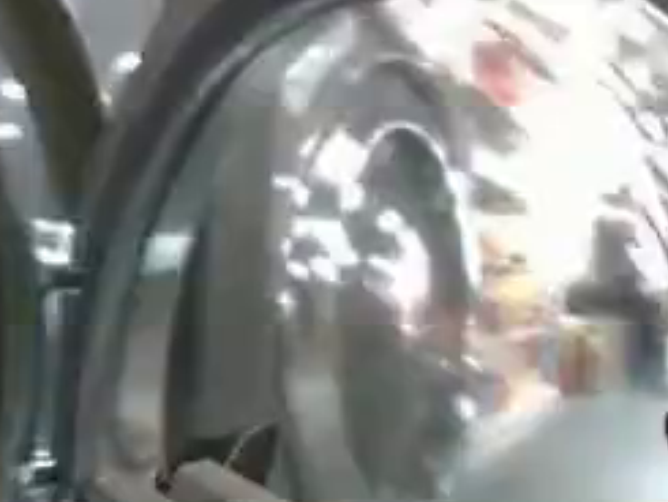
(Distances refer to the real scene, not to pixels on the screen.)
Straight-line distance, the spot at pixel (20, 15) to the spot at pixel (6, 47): 1.9 cm.
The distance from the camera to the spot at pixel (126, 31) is 57.7 cm.
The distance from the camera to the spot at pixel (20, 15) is 49.6 cm.
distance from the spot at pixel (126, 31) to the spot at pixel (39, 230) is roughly 14.4 cm
